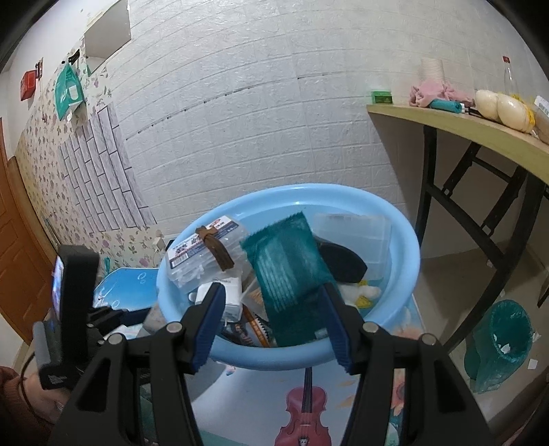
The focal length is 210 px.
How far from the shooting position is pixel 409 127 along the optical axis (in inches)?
20.27

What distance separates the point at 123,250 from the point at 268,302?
122.0 cm

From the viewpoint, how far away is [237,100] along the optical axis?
550mm

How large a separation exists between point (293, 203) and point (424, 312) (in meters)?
0.802

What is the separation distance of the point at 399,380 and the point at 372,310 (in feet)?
0.332

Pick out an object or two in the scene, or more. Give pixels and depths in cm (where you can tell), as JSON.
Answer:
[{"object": "green bin", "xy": [504, 343]}, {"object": "wooden side table", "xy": [480, 134]}, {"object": "teal packet", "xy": [288, 274], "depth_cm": 13.4}, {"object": "clear box", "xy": [205, 254]}]

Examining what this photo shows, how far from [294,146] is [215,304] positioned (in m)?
0.607

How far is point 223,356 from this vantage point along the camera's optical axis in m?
0.103

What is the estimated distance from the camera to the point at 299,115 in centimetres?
56.2

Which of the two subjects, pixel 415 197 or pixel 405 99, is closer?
pixel 405 99

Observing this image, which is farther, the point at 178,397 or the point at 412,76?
the point at 412,76

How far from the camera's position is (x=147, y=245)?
37.02 inches

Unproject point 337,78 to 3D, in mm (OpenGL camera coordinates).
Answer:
(191, 448, -477)

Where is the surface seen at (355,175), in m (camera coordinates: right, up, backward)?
(0.275, 0.183, -0.641)

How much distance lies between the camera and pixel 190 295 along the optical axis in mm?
177

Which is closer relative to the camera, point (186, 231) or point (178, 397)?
point (178, 397)

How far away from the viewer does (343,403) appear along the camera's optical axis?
0.128 metres

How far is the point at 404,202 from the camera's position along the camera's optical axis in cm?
66.4
